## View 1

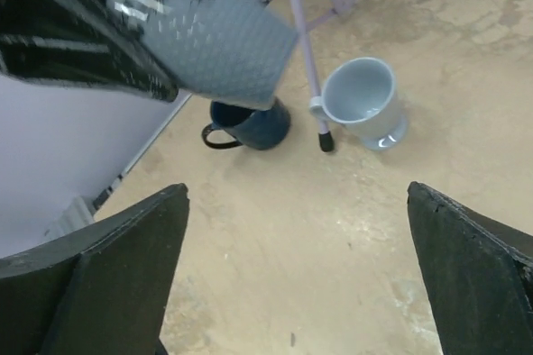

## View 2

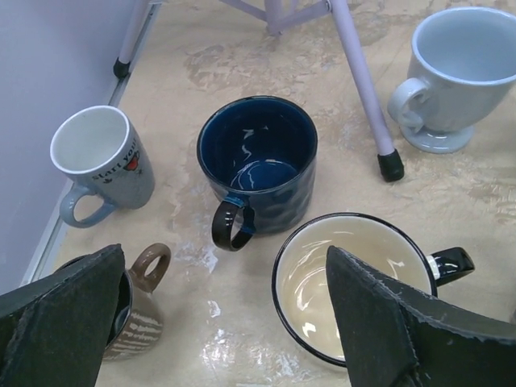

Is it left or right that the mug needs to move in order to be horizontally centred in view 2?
right
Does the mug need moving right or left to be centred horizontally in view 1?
left
